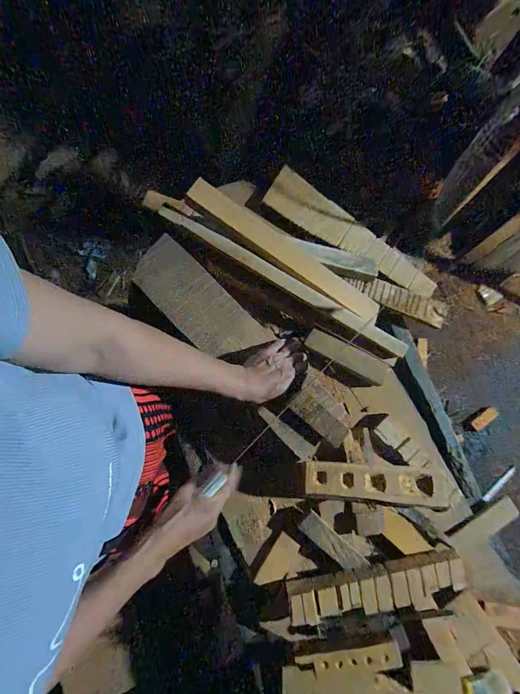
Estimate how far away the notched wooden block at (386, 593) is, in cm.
52.4
